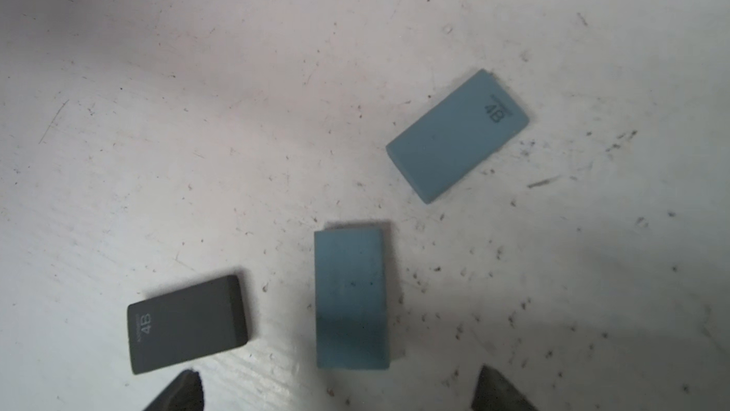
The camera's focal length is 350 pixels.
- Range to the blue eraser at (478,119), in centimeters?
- 12.4 cm
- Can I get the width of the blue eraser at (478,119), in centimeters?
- 2.5 cm
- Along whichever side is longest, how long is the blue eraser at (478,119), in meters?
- 0.045 m
